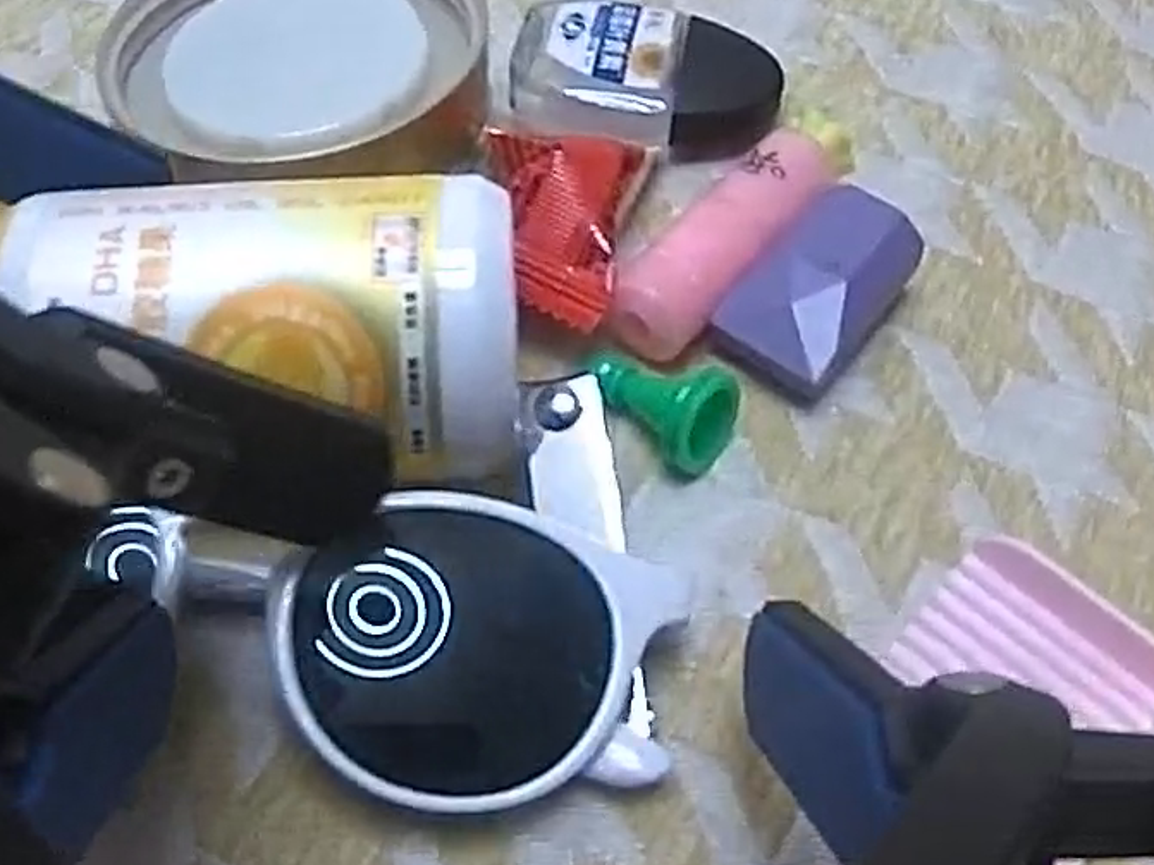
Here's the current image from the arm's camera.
Operator: Robot gripper fingers open to 1cm: is the purple block at 824,288 too wide to fit between them? Yes or no?
Robot: yes
Operator: Does the purple block at 824,288 have to shift right or left so it's in the horizontal middle of the photo?
Robot: left
Operator: The location of the green peg at 690,411: how do I move the purple block at 824,288 there, using the camera's left/right, up/down and forward/back? (Unit: cm) Positive means left and down and forward.
Robot: +2.4, +2.0, -1.0
